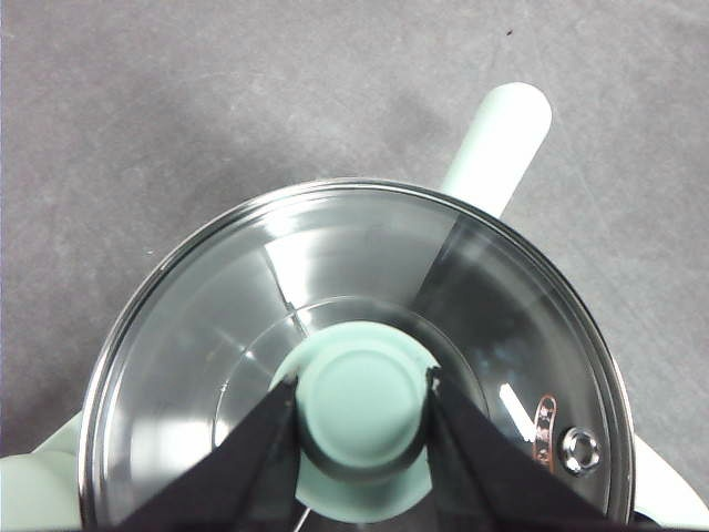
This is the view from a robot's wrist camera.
[request] Checking: how far is the spot at pixel (550, 435) from my camera right now? (in cm) Answer in a sentence.
[reply] The distance from the camera to the spot at pixel (550, 435) is 15.9 cm.
[request] At what distance from the camera does the spot at pixel (514, 30) appear? (in cm) Answer in a sentence.
[reply] The spot at pixel (514, 30) is at a depth of 38.4 cm.
[request] Report the depth difference of the spot at pixel (565, 241) with respect to the spot at pixel (318, 196). (in cm) Answer in a sentence.
[reply] The spot at pixel (565, 241) is more remote from the camera than the spot at pixel (318, 196) by 15.4 cm.
[request] Tell me how far into the scene the spot at pixel (59, 513) sits, measured from the camera. (in cm) Answer in a sentence.
[reply] The distance from the camera to the spot at pixel (59, 513) is 19.1 cm.
